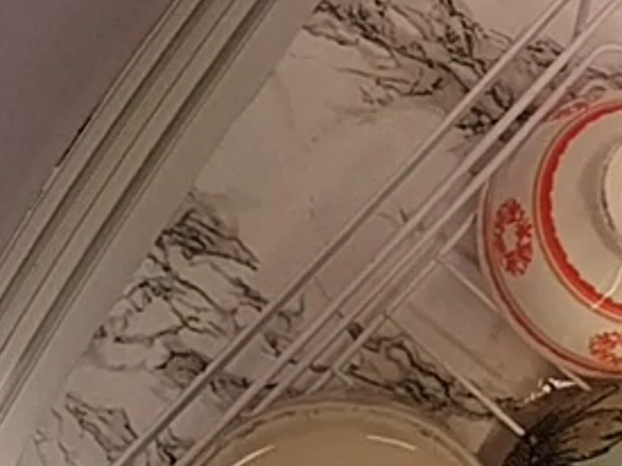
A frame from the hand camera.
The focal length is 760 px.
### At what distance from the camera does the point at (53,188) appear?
About 0.34 meters.

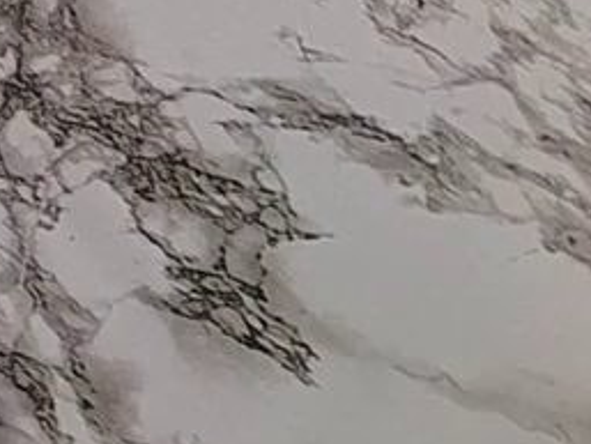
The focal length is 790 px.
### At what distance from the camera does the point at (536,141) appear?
About 0.31 meters.

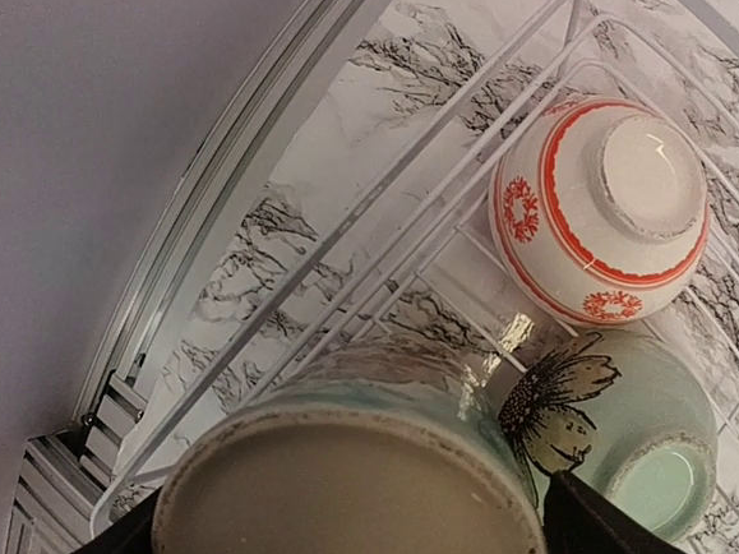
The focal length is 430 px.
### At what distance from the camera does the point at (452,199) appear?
About 0.23 meters.

